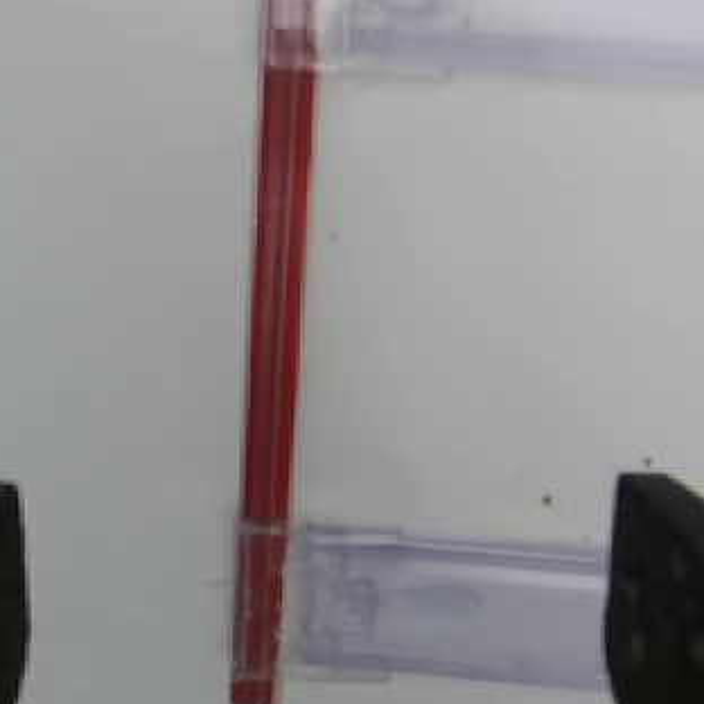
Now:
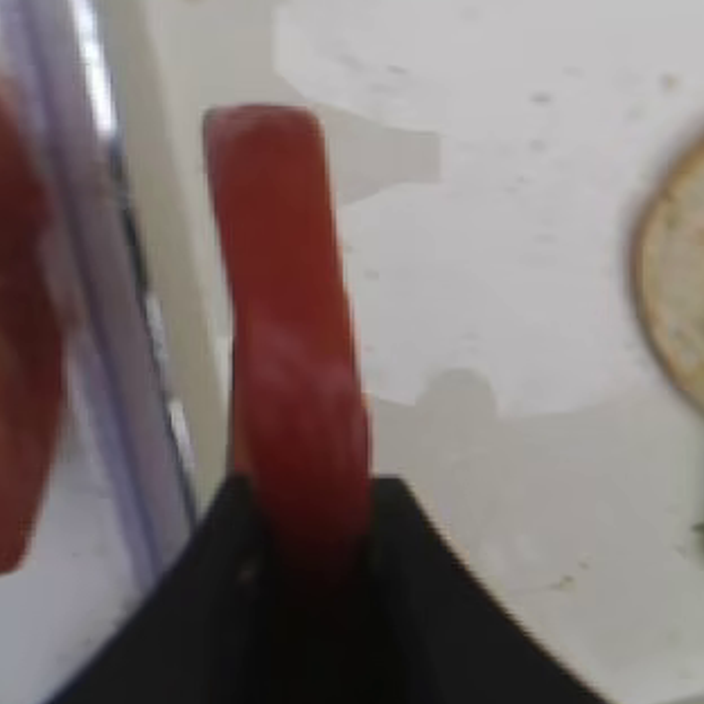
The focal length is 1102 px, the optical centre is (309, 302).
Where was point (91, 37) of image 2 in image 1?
out of view
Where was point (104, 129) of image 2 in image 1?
out of view
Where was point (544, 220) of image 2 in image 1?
out of view
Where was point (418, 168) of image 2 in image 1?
out of view
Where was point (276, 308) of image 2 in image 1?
moved
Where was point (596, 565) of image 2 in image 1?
out of view
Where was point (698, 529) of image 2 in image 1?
out of view
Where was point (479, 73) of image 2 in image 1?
out of view
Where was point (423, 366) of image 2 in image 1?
out of view
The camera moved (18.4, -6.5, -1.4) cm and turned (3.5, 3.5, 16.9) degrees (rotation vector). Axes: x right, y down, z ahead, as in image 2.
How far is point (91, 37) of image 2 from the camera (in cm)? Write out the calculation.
Match in image 1: out of view, so can't triangulate
Estimated depth ≈ 22.0 cm
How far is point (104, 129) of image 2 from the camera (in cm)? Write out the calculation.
Match in image 1: out of view, so can't triangulate
Estimated depth ≈ 22.4 cm
